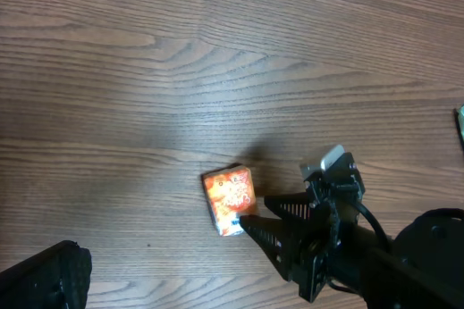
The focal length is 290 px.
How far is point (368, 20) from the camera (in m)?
0.37
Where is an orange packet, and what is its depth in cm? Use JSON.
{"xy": [228, 183], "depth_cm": 32.5}
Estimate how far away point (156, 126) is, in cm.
32.5
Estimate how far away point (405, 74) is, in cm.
39.8
